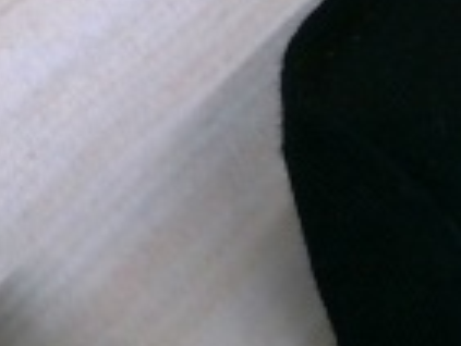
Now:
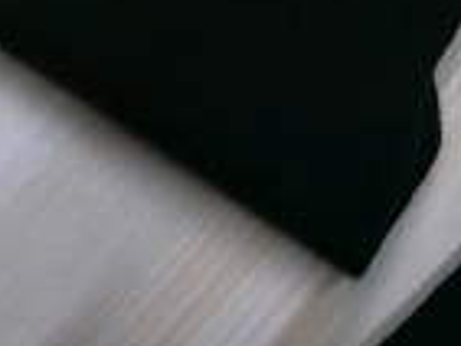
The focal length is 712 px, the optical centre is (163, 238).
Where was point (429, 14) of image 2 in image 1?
out of view
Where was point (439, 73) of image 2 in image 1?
out of view
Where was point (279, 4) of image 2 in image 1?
out of view
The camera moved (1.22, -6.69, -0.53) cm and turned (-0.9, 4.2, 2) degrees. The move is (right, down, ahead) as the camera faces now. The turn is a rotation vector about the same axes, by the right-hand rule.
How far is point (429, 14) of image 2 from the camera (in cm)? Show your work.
Same point in image 1: out of view, so can't triangulate
Depth by eye ≈ 14.6 cm
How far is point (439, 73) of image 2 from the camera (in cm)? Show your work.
Same point in image 1: out of view, so can't triangulate
Depth by eye ≈ 14.5 cm
